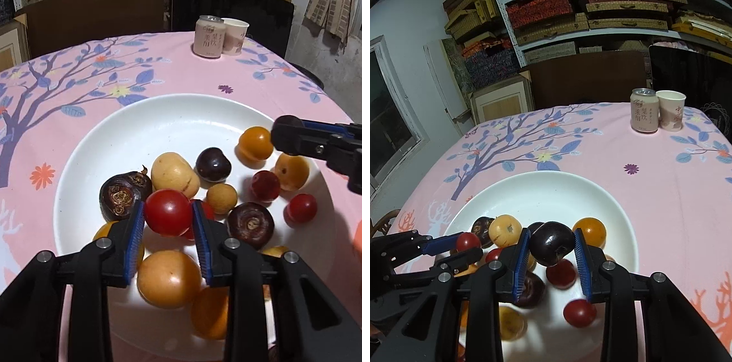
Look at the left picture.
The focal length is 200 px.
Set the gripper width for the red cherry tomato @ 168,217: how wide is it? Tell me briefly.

Best guess: 2.7 cm.

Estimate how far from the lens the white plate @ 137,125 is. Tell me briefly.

Approximately 21.0 cm.

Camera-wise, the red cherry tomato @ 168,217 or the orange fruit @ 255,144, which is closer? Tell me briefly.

The red cherry tomato, I think.

